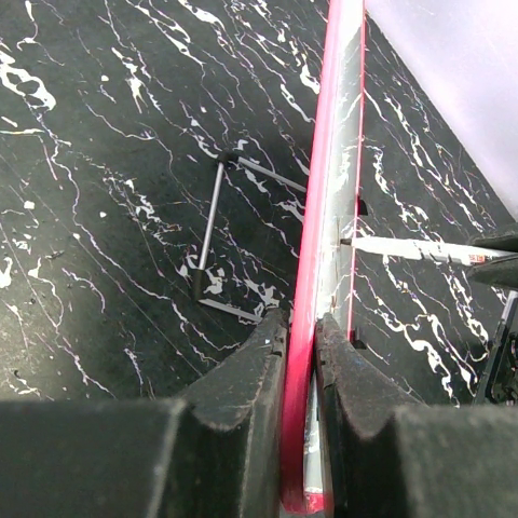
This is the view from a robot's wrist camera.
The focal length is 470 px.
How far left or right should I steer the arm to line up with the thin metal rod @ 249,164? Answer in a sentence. Laterally, the thin metal rod @ 249,164 lies away from the gripper tips by 53 millimetres left.
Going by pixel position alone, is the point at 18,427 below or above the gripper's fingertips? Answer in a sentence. The point at 18,427 appears below the gripper's fingertips in the shot.
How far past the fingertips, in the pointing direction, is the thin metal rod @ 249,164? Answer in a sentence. Along the gripper's pointing direction, the thin metal rod @ 249,164 lies ahead of the fingertips by 281 millimetres.
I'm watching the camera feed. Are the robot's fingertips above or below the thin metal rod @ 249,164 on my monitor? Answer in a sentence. In the photo, the robot's fingertips are below the thin metal rod @ 249,164.
